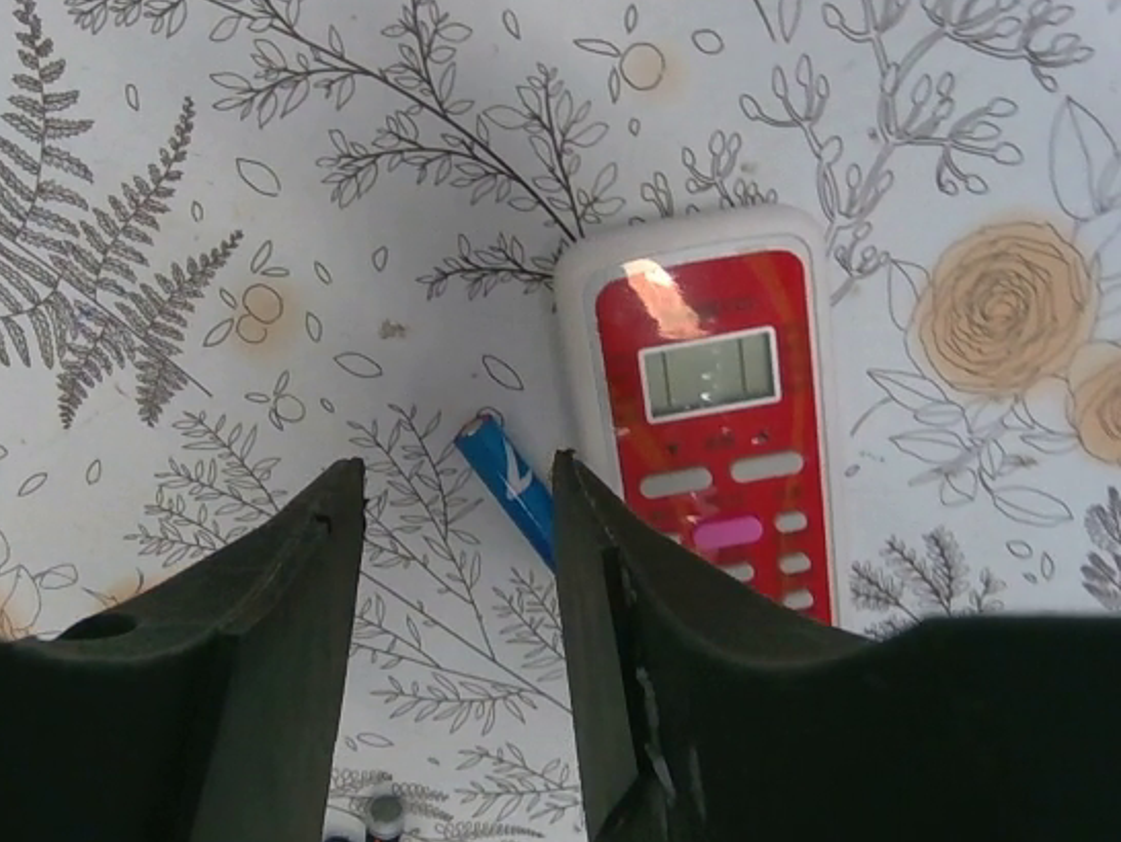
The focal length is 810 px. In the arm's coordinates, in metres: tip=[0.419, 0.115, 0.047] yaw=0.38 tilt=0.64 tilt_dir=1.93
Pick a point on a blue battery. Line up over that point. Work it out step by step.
Blue battery: at (485, 444)
Spot straight below the gripper: (457, 429)
Offset right in the image ≈ 0.007 m
Offset up in the image ≈ -0.003 m
Image right, in the arm's axes = (cos(yaw), sin(yaw)) = (cos(0.38), sin(0.38)) = (0.929, 0.371)
Image up, in the arm's axes = (-sin(yaw), cos(yaw)) = (-0.371, 0.929)
Move = offset right * image right + offset up * image up = 0.007 * (0.929, 0.371) + (-0.003) * (-0.371, 0.929) = (0.008, 0.000) m
New position = tip + move = (0.419, 0.115) + (0.008, 0.000) = (0.427, 0.115) m
Distance to move = sqrt(0.008^2 + 0.000^2) = 0.008 m
Lined up before moving (within 0.02 m)? 0.008 < 0.02, so yes
